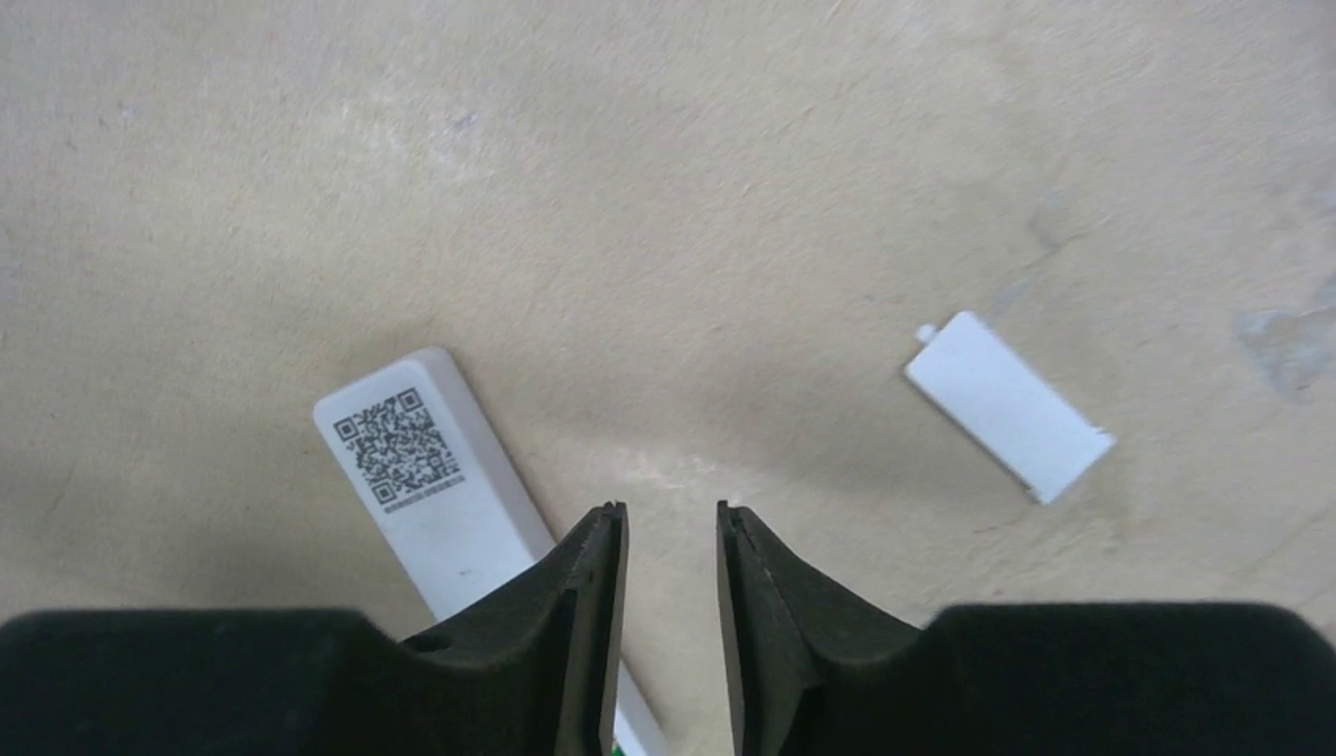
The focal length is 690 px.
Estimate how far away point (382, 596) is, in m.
0.214
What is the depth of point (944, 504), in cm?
20.2
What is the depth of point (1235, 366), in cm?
19.0
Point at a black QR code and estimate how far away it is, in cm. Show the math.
Location: (391, 440)
Opposite edges: (373, 405), (425, 497)
Apparent span = √((425 - 373)² + (497 - 405)²) = 106 px
Real span ≈ 2.8 cm
Distance = focal length × real span / apparent span = 690 × 2.8 / 106 = 18.2 cm
